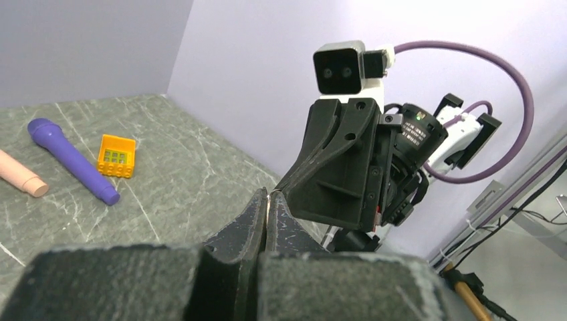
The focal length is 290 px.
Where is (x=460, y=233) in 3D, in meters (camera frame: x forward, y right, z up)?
(0.754, 0.468, -0.186)

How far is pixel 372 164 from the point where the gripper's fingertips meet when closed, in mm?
110

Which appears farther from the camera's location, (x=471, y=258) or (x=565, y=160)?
(x=471, y=258)

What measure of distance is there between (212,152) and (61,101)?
15.06 inches

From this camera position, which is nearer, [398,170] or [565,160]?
[398,170]

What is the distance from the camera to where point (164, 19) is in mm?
814

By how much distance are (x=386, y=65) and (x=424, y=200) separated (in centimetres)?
64.1

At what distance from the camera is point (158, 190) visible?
23.76 inches

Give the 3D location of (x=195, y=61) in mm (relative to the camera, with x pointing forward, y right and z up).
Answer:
(925, -280, 323)

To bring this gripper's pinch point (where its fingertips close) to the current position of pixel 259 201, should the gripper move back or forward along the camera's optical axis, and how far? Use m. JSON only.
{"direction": "back", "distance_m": 0.025}

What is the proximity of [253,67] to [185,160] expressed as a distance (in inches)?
13.43

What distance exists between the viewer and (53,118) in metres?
0.635

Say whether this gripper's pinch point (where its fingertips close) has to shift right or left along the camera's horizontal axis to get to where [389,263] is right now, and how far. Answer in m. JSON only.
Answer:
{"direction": "right", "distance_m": 0.019}

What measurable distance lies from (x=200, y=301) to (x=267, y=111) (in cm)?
85.4

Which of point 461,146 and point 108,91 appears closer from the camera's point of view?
point 461,146

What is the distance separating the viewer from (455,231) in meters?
0.770

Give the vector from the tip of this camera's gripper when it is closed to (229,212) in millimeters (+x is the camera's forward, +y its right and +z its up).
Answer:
(500, -113, -95)

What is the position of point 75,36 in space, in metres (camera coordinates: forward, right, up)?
(0.632, -0.460, 0.279)

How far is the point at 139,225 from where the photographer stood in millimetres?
511

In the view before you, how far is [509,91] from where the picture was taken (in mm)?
641

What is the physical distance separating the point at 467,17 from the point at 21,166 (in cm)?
91.2

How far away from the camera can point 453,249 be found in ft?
2.487

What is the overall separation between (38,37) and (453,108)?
791 millimetres

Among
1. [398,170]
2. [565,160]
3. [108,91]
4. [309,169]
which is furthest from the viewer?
[108,91]

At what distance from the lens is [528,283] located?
0.870 m

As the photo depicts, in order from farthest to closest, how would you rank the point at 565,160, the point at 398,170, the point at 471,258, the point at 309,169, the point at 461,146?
1. the point at 471,258
2. the point at 565,160
3. the point at 461,146
4. the point at 398,170
5. the point at 309,169

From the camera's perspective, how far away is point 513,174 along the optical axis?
69.3 cm
